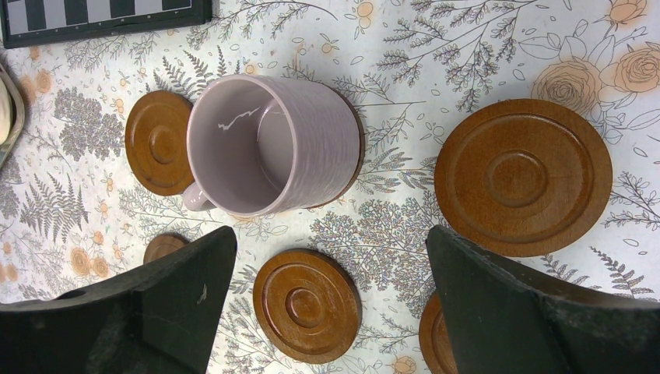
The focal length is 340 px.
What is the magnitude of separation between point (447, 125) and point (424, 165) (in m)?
0.035

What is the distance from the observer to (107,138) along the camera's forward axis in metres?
0.399

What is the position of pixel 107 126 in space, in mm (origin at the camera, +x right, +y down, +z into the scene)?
(-269, -76, 396)

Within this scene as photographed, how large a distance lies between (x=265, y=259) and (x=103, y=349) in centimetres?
27.3

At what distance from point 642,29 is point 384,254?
0.227 metres

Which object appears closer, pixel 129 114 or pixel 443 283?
pixel 443 283

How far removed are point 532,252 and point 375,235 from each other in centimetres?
11.7

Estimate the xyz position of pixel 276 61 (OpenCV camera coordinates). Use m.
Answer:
(-0.051, -0.116, 0.301)

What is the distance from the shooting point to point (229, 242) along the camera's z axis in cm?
14.0

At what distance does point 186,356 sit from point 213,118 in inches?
6.94

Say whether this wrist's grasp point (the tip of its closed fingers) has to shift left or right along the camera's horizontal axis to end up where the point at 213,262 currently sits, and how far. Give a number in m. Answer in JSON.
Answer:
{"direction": "left", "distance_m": 0.043}

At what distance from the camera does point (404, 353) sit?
29.2 cm

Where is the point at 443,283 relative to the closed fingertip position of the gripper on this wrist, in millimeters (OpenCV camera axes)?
(43, 17, -20)

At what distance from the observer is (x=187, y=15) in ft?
1.009

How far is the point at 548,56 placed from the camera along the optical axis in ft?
0.738

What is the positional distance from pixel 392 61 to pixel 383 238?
143mm

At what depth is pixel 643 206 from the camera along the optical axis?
21.6 centimetres

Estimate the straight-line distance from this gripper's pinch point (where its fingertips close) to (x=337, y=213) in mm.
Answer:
149

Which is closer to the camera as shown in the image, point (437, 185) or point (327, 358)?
point (437, 185)

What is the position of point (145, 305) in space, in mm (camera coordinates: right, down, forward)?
(-44, 27, 78)

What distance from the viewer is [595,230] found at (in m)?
0.228

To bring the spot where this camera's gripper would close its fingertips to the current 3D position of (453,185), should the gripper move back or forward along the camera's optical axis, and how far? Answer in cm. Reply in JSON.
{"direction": "forward", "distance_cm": 9.9}

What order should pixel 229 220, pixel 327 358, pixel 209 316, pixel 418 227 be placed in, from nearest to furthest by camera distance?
pixel 209 316
pixel 418 227
pixel 327 358
pixel 229 220

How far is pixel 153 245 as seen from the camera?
385mm

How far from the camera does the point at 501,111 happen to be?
22.9cm

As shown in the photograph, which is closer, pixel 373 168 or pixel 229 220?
pixel 373 168

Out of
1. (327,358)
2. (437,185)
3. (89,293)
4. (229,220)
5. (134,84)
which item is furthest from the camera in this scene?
(134,84)
